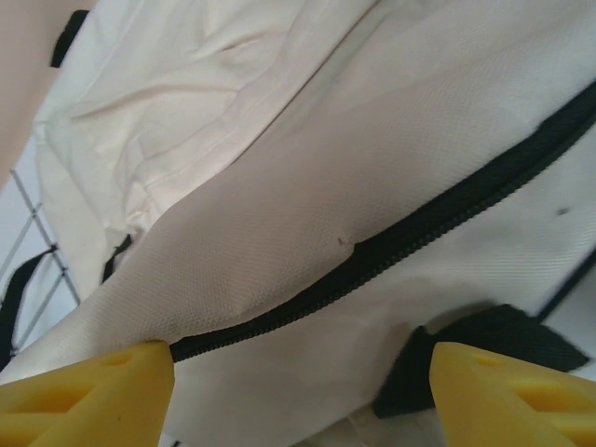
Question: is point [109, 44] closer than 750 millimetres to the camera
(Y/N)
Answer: Y

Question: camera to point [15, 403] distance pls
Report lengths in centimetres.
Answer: About 6.5 centimetres

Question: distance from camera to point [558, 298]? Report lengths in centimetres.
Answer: About 14.5 centimetres

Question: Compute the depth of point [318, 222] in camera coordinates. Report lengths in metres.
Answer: About 0.094 metres

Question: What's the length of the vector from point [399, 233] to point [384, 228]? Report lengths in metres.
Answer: About 0.004 metres

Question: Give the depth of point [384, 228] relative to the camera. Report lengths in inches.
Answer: About 3.6 inches

